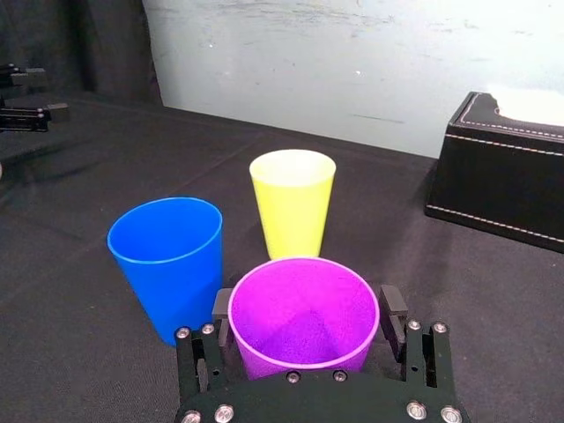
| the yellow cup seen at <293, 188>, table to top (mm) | 82 |
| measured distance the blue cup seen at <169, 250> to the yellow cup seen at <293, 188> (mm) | 94 |
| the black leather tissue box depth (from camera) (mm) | 292 |
